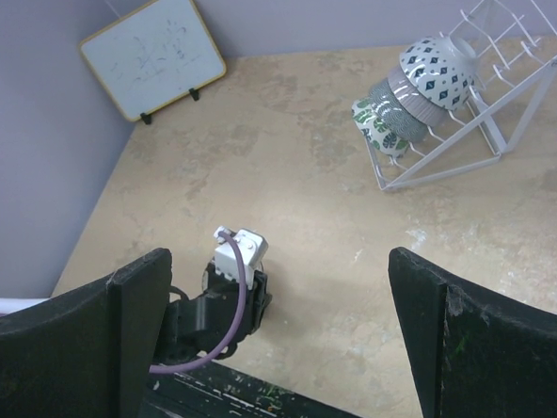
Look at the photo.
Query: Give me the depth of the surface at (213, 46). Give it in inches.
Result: The depth is 35.3 inches.
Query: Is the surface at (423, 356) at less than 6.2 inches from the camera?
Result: Yes.
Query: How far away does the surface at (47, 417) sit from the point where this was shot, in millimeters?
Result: 76 millimeters from the camera.
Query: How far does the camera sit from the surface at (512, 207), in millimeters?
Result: Roughly 553 millimeters from the viewpoint.
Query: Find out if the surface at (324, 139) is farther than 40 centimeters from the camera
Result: Yes.
